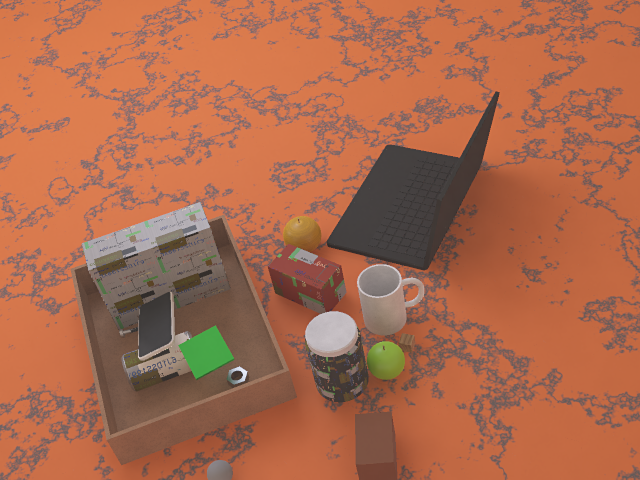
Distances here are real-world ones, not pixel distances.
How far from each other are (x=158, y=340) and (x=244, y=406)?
7.28 inches

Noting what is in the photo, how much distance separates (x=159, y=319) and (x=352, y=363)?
1.181 feet

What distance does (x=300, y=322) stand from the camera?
1.605 m

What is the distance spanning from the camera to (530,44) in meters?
2.076

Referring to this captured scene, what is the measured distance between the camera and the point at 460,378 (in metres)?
1.472

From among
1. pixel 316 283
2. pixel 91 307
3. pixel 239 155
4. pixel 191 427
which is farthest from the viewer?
pixel 239 155

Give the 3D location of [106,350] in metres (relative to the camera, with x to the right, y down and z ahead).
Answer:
(-0.380, 0.197, 1.624)

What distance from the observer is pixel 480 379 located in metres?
1.465

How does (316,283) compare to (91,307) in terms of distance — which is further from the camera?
(91,307)

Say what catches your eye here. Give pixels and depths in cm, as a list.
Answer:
- jar (336, 356): 139.0 cm
- nut (235, 374): 153.2 cm

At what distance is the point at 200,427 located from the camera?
145.9 cm

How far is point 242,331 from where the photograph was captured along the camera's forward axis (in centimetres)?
160.7

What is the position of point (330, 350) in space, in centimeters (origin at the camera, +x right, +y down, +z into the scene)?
(1.6, 16.7, 138.1)

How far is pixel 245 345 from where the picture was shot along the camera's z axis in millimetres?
1583

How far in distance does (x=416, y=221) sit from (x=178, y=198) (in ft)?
1.664

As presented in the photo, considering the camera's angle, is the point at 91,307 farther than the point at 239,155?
No

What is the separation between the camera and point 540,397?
1424 mm

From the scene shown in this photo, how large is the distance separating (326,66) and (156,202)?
21.39 inches
